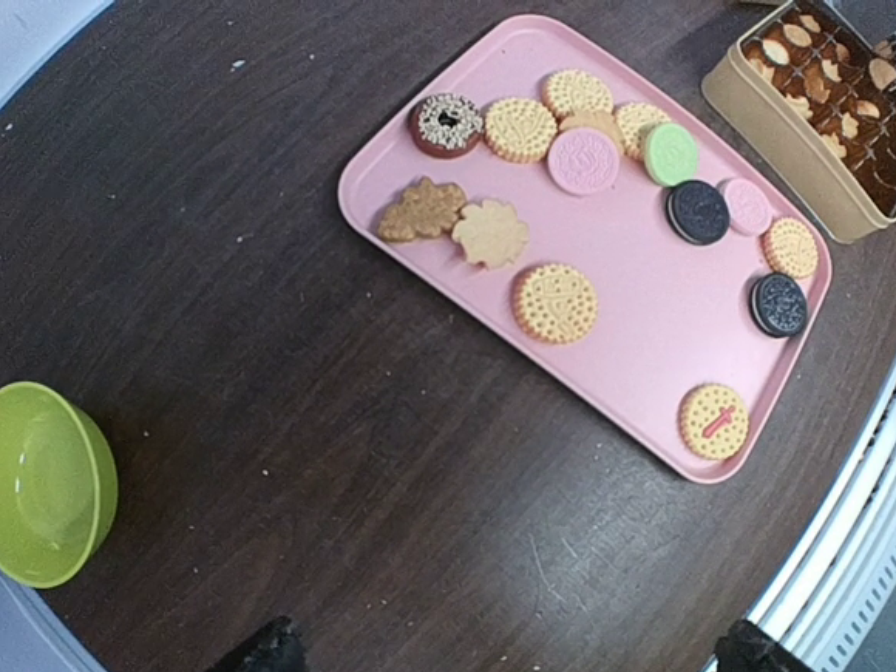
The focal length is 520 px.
Q: From the camera's view, does putting your hand on the right side of the black cookie near 779,308 and pushing move the black cookie near 779,308 toward the brown leaf-shaped cookie near 425,212?
[a] no
[b] yes
A: b
Q: To push the green bowl near 57,485 aside, should the gripper travel along the left or right part of the frame?
[a] right
[b] left
A: b
Q: If a perception system reported the black cookie near 779,308's side relative to the gripper in the camera view with left and right swapped by a bug, which side would it report, left or right?
[a] right
[b] left
A: b
Q: After flipping this image so top swaps with bottom, is the pink tray near 675,331 on the right or left?
[a] right
[b] left
A: a
Q: Mirror this picture across its horizontal midline: is the tan box near 745,99 now right or left of centre?
[a] left
[b] right
A: b
